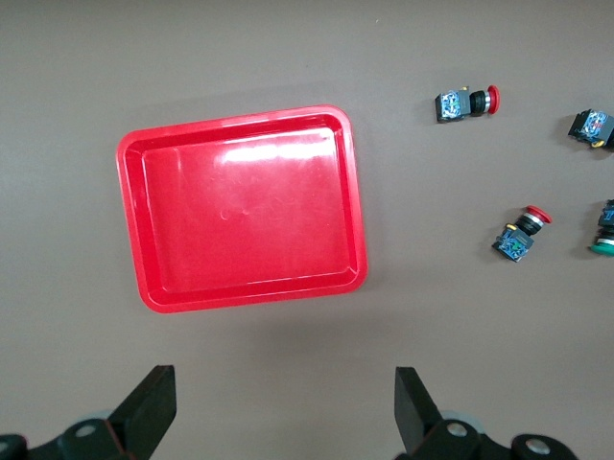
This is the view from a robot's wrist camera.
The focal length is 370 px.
**i need the depth for pixel column 92, row 429
Use centimetres. Digits only.**
10.4

**If I'm looking through this camera, how far away is pixel column 379, row 123, in centimetres? Digits only.**
53.4

**Depth of pixel column 67, row 63 from the viewer, in centimetres? Digits only.**
53.6

**pixel column 329, row 443 or pixel column 413, row 402 nearer to camera**
pixel column 413, row 402

**What is the depth value of pixel column 74, row 370, in centimetres? Digits only.**
59.0

